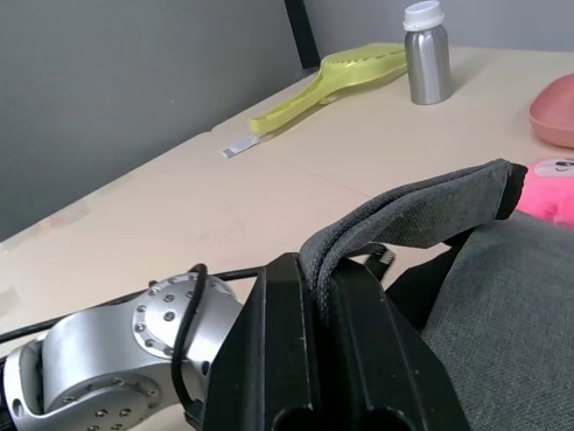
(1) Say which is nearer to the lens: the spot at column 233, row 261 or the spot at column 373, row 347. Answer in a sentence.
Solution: In the depth comparison of the spot at column 233, row 261 and the spot at column 373, row 347, the closer one is the spot at column 373, row 347.
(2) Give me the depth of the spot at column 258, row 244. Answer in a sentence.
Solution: The z-distance from the camera to the spot at column 258, row 244 is 45.0 cm.
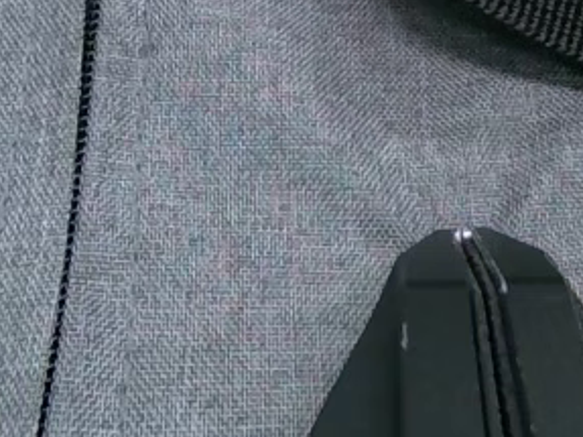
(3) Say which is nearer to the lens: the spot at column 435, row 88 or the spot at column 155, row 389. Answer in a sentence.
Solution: In the depth comparison of the spot at column 435, row 88 and the spot at column 155, row 389, the closer one is the spot at column 155, row 389.
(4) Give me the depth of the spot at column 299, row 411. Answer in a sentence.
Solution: The z-distance from the camera to the spot at column 299, row 411 is 9.0 cm.
